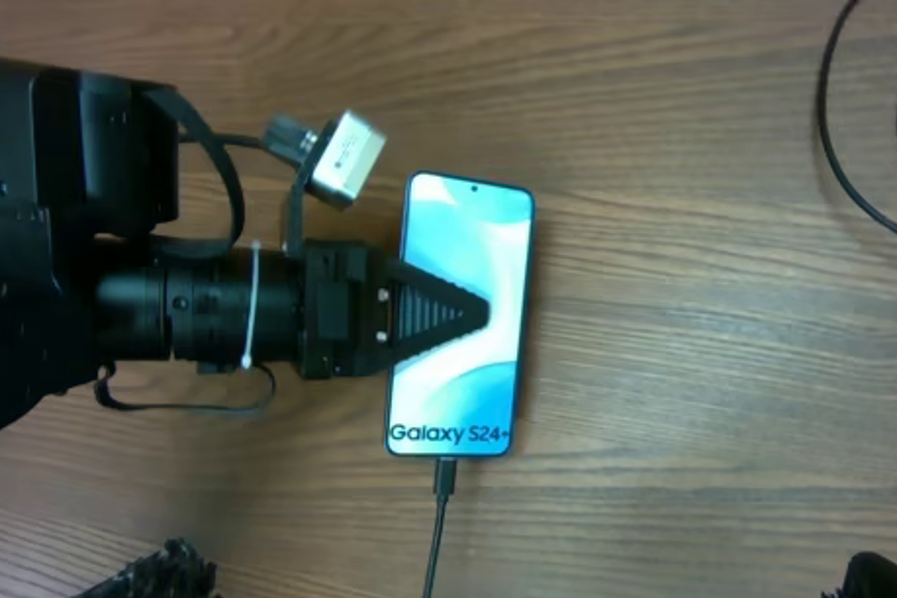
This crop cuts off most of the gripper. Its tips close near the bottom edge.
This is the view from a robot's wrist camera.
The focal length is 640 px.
**Report fingertip-to-phone at (469, 216) range.**
291 millimetres

